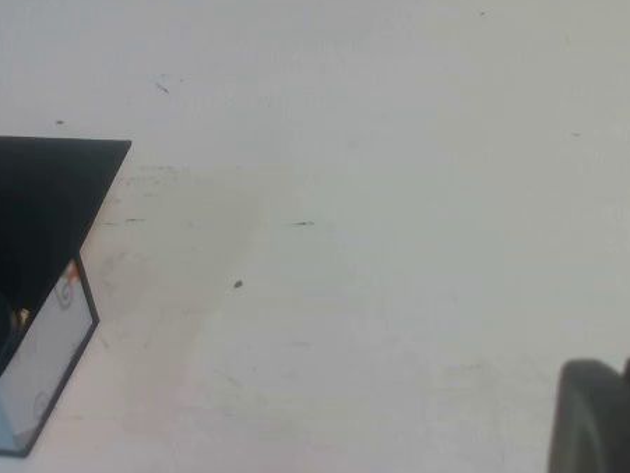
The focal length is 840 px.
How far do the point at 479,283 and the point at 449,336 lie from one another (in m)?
0.032

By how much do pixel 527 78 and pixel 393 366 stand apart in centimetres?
21.9

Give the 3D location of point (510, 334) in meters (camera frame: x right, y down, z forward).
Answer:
(0.073, 0.037, 0.317)

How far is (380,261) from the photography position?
35.8cm

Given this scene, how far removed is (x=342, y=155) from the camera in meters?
0.420

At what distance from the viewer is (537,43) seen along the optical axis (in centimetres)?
49.3

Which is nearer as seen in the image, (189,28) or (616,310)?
(616,310)

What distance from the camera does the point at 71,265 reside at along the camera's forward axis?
0.319m

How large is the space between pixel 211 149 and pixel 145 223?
63 mm

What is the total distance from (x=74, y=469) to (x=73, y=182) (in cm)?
11.7

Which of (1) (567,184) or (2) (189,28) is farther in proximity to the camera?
(2) (189,28)

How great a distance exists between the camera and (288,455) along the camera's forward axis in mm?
283

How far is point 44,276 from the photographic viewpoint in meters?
0.299

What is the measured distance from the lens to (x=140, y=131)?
0.451 m

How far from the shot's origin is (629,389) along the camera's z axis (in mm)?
103

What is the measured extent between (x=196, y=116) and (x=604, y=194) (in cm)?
21.3

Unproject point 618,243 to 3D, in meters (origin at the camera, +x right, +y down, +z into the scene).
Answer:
(0.124, 0.003, 0.351)

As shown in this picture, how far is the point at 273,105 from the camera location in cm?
46.3

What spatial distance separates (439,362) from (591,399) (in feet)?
0.698

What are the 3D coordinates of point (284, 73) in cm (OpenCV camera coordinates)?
(-1.8, -9.4, 49.1)

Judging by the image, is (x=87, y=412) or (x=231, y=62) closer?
(x=87, y=412)
